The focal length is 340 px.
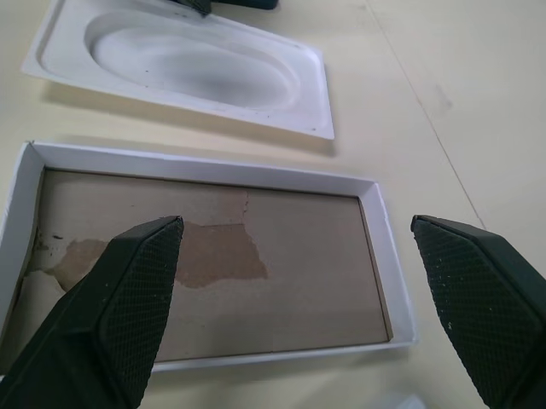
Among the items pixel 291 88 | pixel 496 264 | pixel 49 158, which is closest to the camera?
pixel 496 264

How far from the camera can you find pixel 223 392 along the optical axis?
13.6 cm

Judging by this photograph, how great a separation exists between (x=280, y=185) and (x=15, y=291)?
0.422 feet

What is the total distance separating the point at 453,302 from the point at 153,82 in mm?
196

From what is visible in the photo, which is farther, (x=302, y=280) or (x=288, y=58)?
(x=288, y=58)

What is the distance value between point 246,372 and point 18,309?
9.2 cm

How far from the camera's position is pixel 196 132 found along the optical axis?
195 millimetres

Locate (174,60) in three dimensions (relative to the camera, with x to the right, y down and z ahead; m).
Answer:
(-0.062, -0.095, 0.221)

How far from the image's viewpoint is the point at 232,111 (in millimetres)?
202

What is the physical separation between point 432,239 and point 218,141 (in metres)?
0.14

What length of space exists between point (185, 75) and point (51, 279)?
0.478 feet

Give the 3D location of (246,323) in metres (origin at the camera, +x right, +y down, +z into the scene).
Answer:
(-0.010, 0.055, 0.154)

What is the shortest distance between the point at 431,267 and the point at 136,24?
0.22 meters

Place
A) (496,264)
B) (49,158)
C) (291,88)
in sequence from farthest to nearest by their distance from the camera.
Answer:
(291,88) → (49,158) → (496,264)

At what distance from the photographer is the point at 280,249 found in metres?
0.18

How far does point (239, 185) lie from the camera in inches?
7.35

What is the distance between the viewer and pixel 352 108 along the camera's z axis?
256 mm

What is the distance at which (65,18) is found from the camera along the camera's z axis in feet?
0.62

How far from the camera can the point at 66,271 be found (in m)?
0.14

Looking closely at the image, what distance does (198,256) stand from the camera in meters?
0.16

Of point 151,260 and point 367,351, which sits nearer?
point 151,260

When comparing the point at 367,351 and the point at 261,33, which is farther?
the point at 261,33

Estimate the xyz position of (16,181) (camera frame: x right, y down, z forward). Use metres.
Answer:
(-0.098, -0.009, 0.130)
